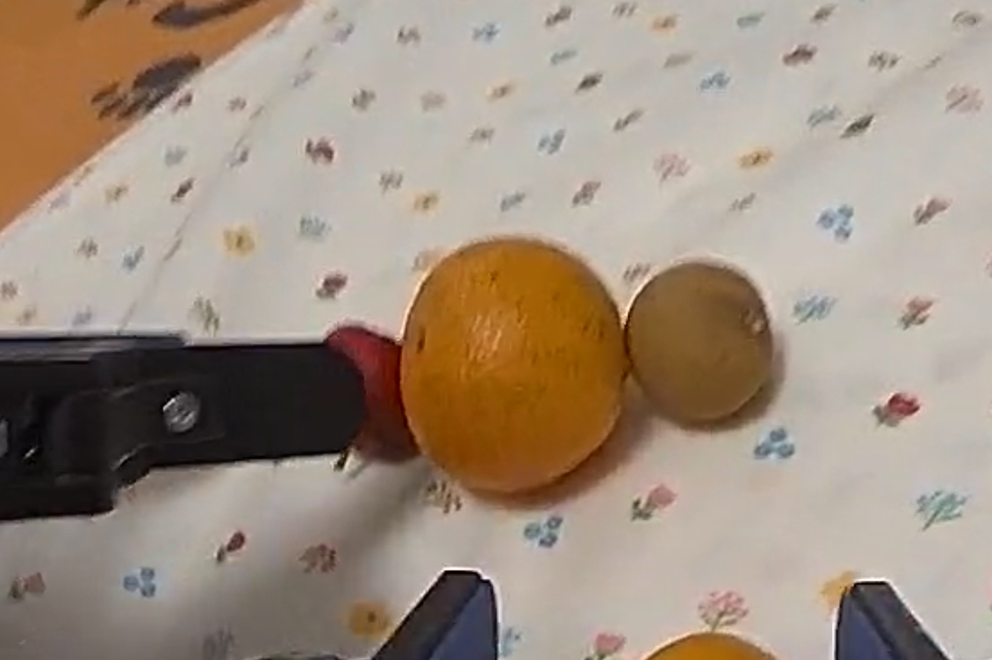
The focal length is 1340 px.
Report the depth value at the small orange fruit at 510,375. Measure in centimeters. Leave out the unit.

21.3

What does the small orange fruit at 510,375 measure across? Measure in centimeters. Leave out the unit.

3.8

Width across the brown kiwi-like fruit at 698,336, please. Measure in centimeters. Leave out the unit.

2.4

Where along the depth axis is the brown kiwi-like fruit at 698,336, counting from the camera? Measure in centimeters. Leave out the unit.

22.6

